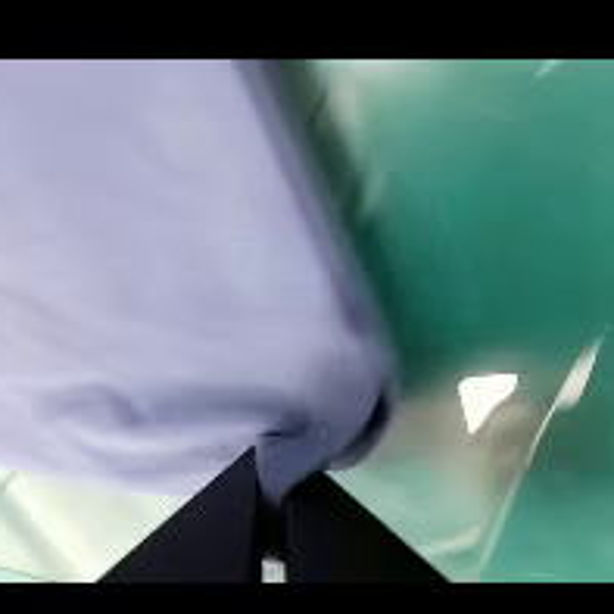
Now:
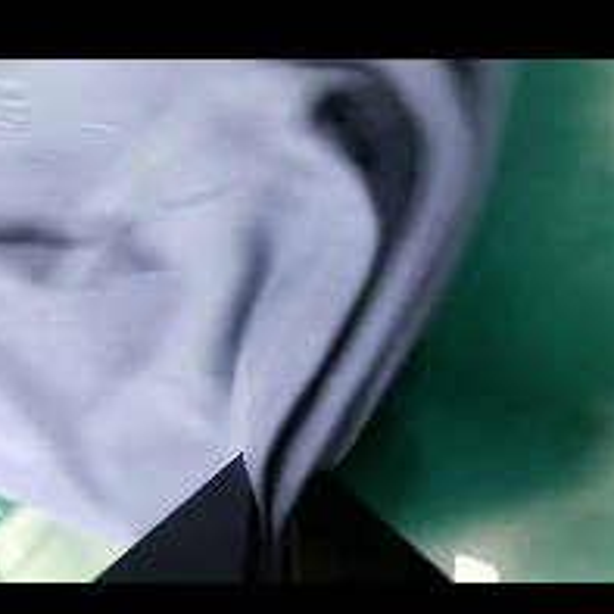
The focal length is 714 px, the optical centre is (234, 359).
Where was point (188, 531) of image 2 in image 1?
on the gripper
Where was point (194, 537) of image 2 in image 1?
on the gripper
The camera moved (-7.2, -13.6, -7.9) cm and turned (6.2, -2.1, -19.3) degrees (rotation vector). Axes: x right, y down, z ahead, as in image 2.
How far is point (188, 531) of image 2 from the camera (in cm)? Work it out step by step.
Match in image 1: it moves with the camera, so can't triangulate
Depth ≈ 12.0 cm
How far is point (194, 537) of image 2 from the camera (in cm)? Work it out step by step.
Match in image 1: it moves with the camera, so can't triangulate
Depth ≈ 11.7 cm
